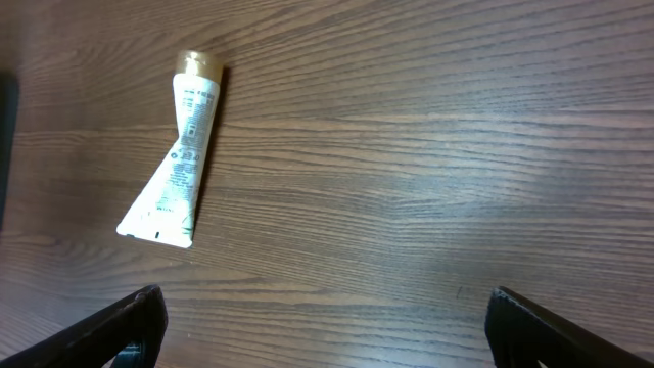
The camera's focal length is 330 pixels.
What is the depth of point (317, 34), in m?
0.332
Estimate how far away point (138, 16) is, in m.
0.442
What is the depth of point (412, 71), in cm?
29.2
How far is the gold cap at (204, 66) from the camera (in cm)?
33.0
